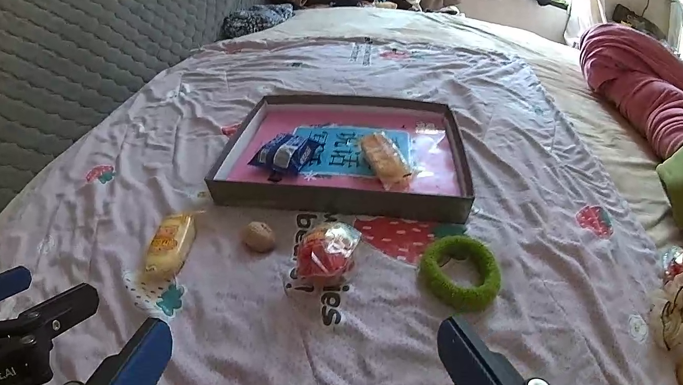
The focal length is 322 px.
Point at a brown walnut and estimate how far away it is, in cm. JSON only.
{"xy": [258, 236], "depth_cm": 32.0}
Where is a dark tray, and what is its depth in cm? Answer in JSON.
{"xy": [336, 204], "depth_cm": 34.9}
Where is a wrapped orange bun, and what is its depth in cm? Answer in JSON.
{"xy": [386, 159], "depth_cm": 36.1}
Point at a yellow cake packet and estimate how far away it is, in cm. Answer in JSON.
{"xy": [168, 246], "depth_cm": 30.4}
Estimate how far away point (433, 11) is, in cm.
185.7
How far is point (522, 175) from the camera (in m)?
0.354
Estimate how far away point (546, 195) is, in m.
0.330
